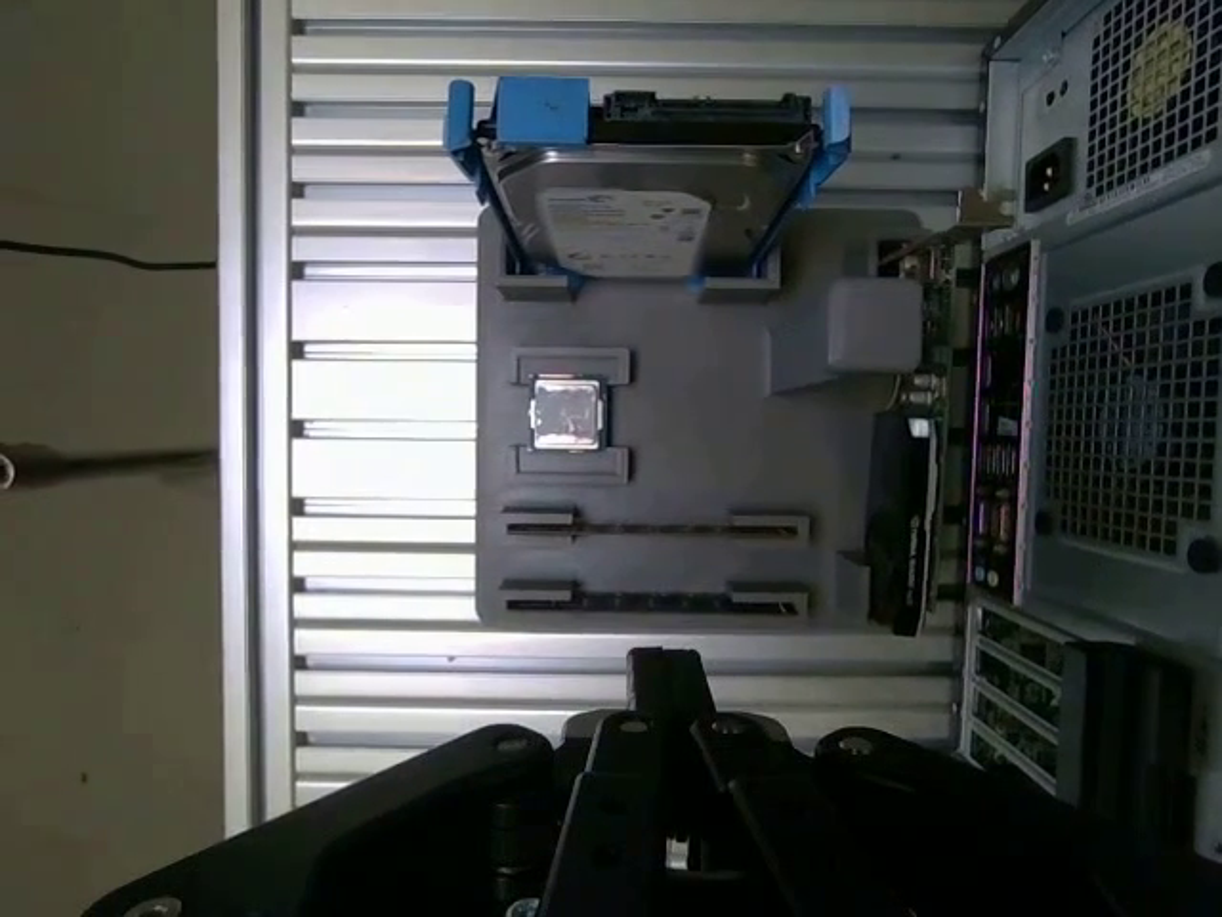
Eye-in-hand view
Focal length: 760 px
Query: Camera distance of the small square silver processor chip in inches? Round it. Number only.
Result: 14
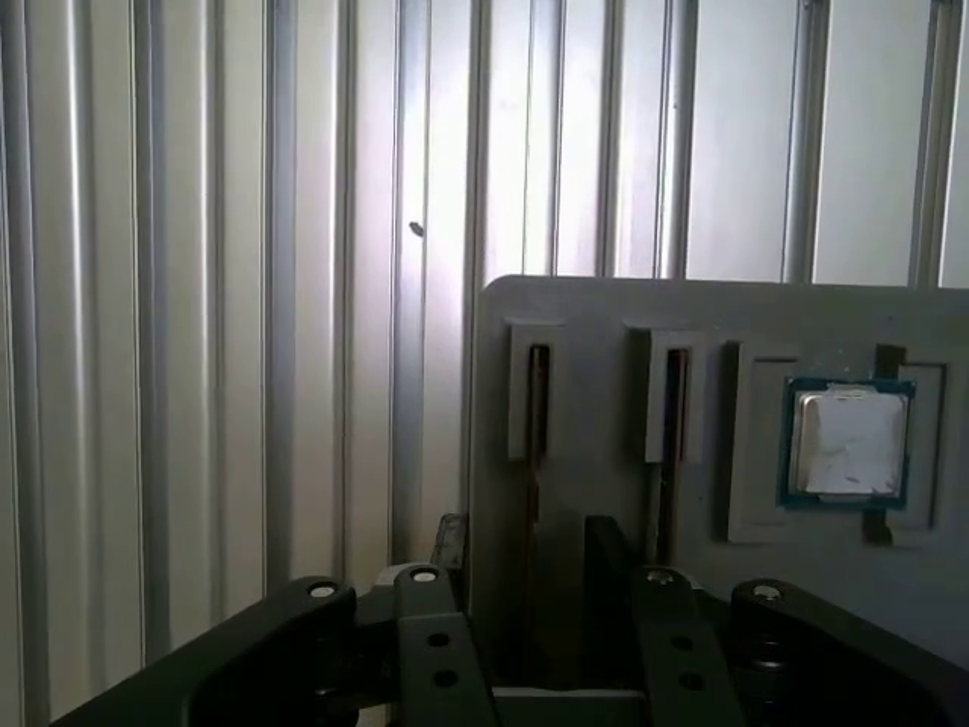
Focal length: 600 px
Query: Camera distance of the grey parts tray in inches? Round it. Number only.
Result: 7
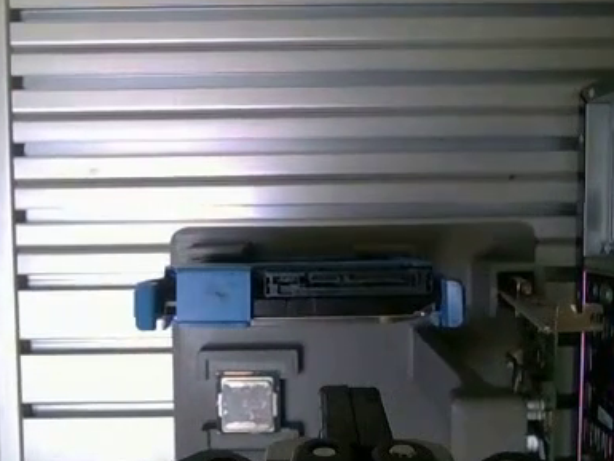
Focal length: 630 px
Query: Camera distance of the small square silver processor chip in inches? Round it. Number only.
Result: 14
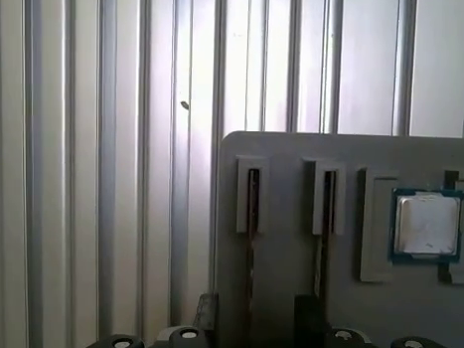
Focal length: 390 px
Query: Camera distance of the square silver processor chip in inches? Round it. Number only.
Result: 8
